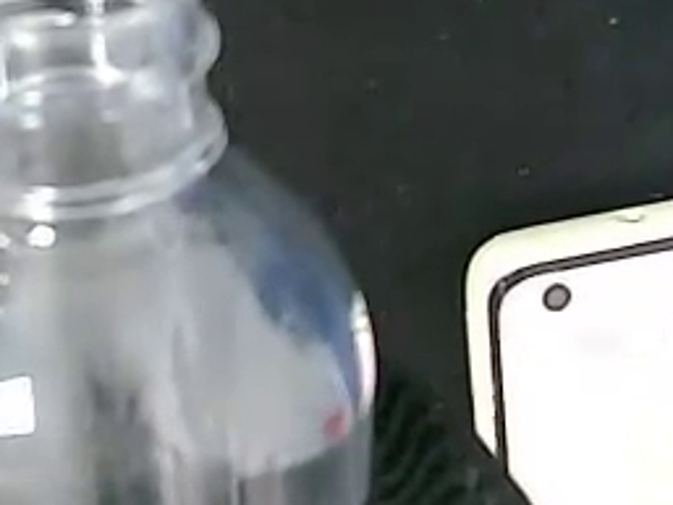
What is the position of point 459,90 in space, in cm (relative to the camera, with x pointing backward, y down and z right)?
(-19.0, -2.6, 1.9)

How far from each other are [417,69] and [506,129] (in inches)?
0.71

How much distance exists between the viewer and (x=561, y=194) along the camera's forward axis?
0.657ft

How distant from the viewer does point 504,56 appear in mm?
189

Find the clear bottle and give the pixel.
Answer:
(106, 440)

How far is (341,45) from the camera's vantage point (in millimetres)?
184

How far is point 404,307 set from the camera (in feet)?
0.668

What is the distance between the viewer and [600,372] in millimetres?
207

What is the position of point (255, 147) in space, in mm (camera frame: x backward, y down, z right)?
(-188, -17, -13)

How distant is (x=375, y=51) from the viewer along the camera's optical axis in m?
0.185

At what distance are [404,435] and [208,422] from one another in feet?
0.070

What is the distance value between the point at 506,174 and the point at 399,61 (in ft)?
0.087

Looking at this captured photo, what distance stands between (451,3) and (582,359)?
0.210ft

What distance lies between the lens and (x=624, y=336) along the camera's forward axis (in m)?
0.205

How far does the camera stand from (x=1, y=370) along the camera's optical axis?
101mm
